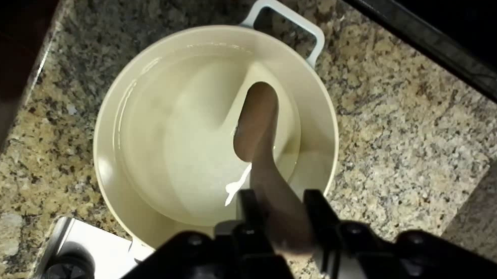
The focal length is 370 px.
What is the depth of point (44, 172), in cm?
46.1
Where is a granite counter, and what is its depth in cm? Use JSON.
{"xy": [58, 166], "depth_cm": 46.1}
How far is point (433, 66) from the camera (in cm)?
47.9
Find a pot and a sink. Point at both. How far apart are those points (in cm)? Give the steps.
Pot: pixel (320, 131), depth ≈ 40.8 cm
Sink: pixel (106, 252), depth ≈ 66.7 cm
Gap across the image ≈ 36.2 cm
Depth gap = 66.7 − 40.8 = 25.9 cm
Straight-line distance = √(gap across the image² + depth gap²) = √(36.2² + 25.9²) = 44.5 cm
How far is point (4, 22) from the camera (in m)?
1.162
